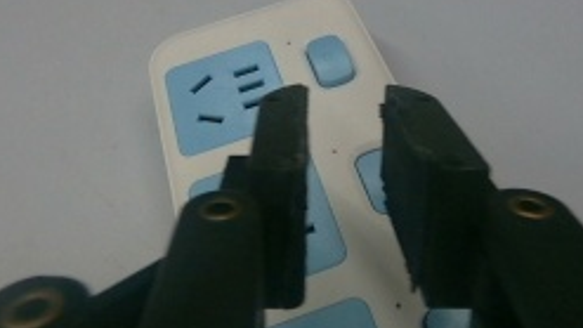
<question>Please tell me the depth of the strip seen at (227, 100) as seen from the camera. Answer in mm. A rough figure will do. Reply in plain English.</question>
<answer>About 152 millimeters.</answer>
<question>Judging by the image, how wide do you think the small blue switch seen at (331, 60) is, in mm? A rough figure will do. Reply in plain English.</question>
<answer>It measures about 12 millimeters.</answer>
